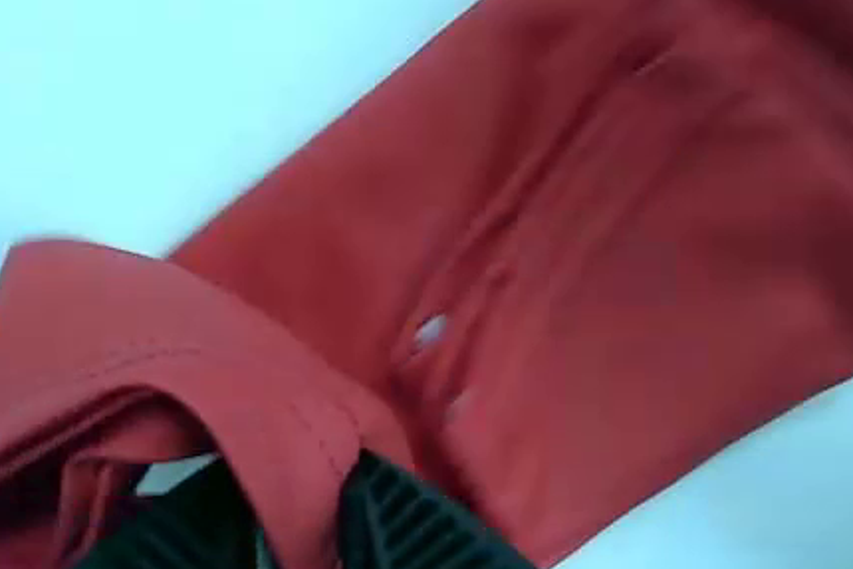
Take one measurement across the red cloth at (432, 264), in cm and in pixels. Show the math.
Real span ≈ 12.5 cm
Edges: (331, 125), (617, 516)
Span in pixels = √((617 − 331)² + (516 − 125)²) = 484 px
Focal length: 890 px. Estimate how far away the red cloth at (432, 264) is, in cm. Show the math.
Distance = focal length × real span / span in pixels = 890 × 12.5 / 484 = 23.0 cm
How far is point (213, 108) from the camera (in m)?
0.239
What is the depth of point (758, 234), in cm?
21.7
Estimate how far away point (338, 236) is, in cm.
22.7
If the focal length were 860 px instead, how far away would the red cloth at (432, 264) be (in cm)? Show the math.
Distance = focal length × real span / span in pixels = 860 × 12.5 / 484 = 22.2 cm
